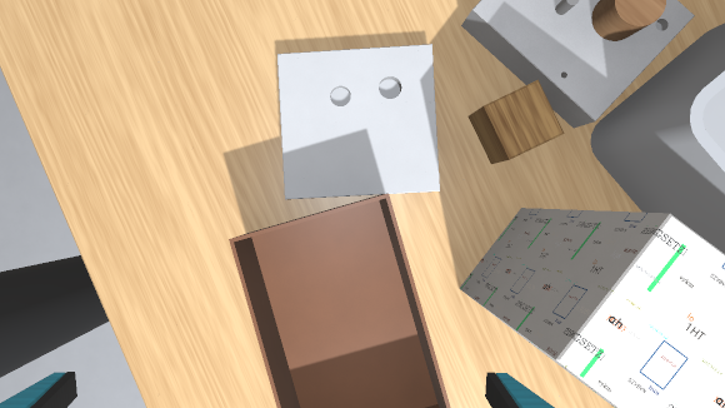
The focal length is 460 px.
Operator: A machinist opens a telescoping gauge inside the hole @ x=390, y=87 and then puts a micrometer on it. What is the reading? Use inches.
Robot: 0.6
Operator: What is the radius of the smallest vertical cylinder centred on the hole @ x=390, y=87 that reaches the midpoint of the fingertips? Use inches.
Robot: 5.3
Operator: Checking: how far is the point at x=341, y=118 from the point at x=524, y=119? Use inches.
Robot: 4.6
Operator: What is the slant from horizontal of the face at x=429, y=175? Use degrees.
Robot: 0
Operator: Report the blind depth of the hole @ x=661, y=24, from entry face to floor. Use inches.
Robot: 0.2
